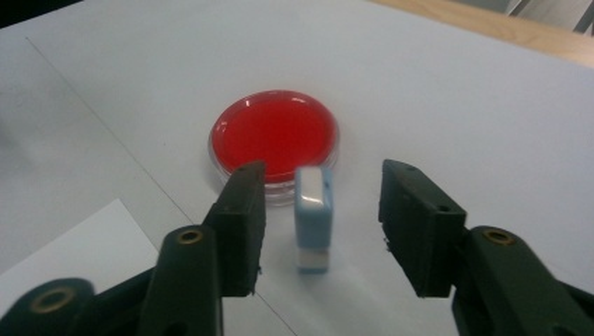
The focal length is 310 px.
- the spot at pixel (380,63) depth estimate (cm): 26.4
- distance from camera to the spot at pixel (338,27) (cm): 30.9
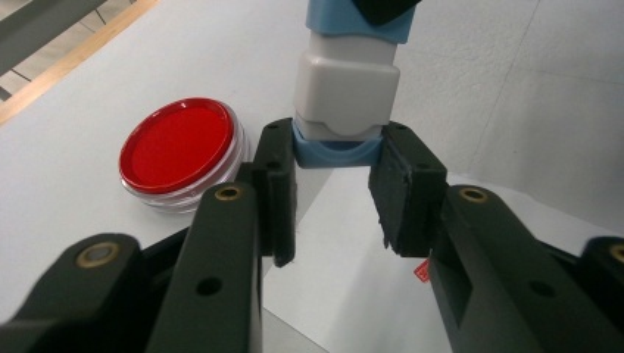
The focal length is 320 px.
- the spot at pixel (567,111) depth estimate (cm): 17.9
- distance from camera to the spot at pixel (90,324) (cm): 4.4
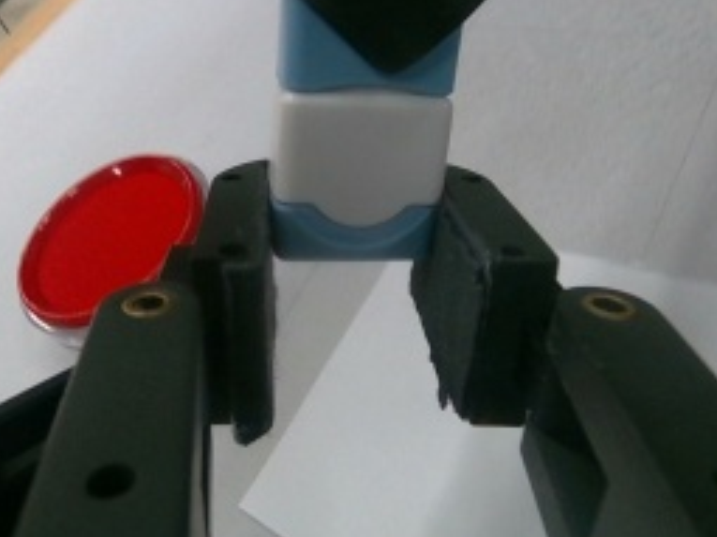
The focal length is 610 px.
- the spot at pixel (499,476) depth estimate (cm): 15.3
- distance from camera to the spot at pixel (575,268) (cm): 17.8
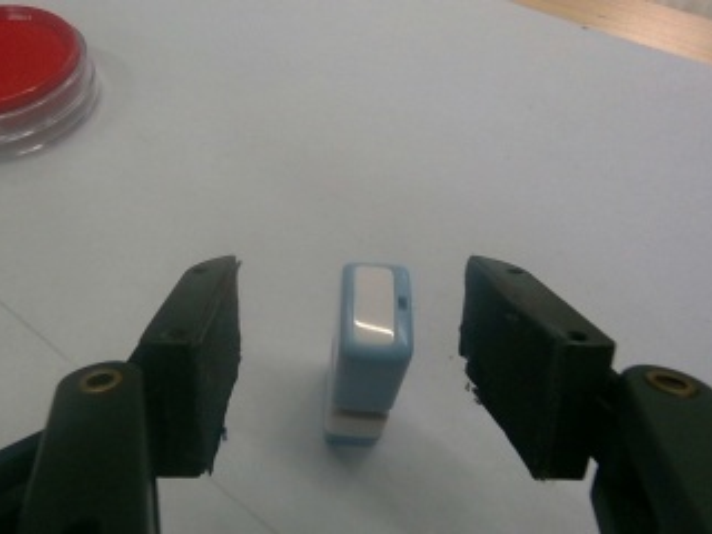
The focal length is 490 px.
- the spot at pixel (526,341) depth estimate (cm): 8.0
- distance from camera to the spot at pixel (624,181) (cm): 21.7
